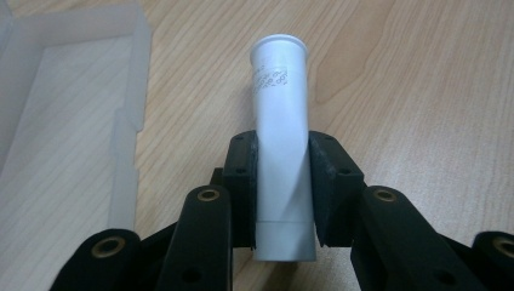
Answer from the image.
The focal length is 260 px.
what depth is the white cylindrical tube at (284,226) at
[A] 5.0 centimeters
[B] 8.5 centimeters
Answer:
[B] 8.5 centimeters
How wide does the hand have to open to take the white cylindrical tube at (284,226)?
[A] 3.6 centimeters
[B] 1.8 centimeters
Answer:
[B] 1.8 centimeters
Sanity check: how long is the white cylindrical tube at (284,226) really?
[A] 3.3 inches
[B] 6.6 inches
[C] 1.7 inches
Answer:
[A] 3.3 inches
